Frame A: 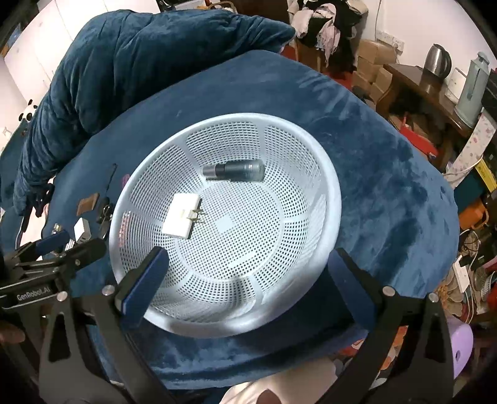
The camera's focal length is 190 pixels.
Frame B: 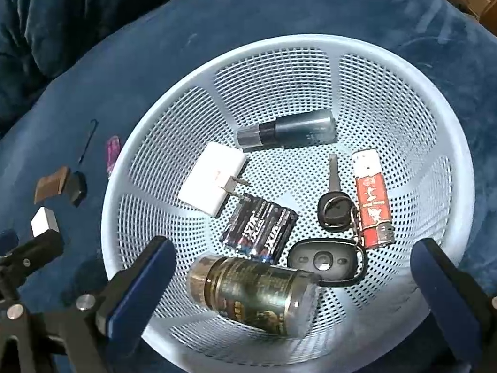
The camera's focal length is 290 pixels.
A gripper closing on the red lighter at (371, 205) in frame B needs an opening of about 0.024 m.
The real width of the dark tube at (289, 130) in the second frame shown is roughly 0.030 m.
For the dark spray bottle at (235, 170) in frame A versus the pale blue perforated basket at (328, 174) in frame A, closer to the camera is the pale blue perforated basket.
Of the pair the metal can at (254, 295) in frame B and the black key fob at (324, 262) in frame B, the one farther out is the black key fob.
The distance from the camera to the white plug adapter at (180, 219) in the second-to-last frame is 0.251 m.
